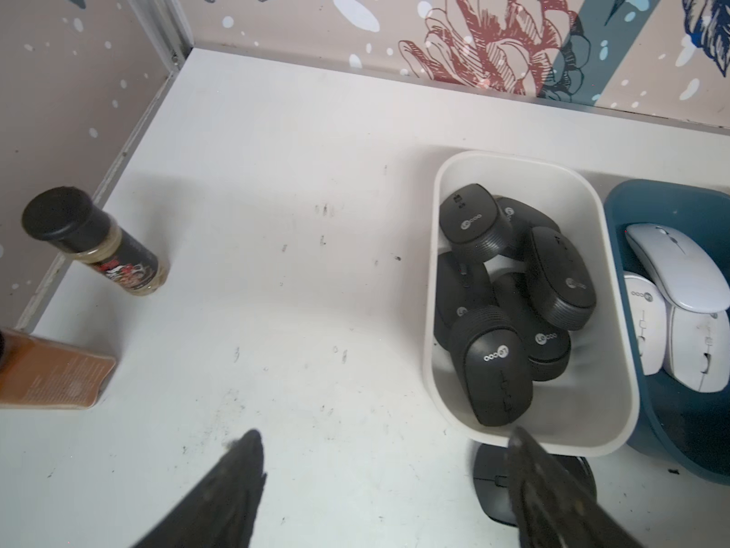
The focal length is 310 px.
distance from camera to the spot at (260, 291), in cm?
Roughly 31.6 cm.
Let me check the distance from the spot at (547, 397) to the spot at (43, 520). Give it in cm.
It comes to 41.4 cm.
The spot at (86, 515) from the spot at (260, 291), distance, in cm?
That's roughly 20.0 cm.
Along the viewing direction, how far away is the spot at (43, 520), in cm?
It's 24.9 cm away.
Which of the spot at (258, 148) and the spot at (474, 209) is at the greater distance from the camera?
Looks like the spot at (258, 148).
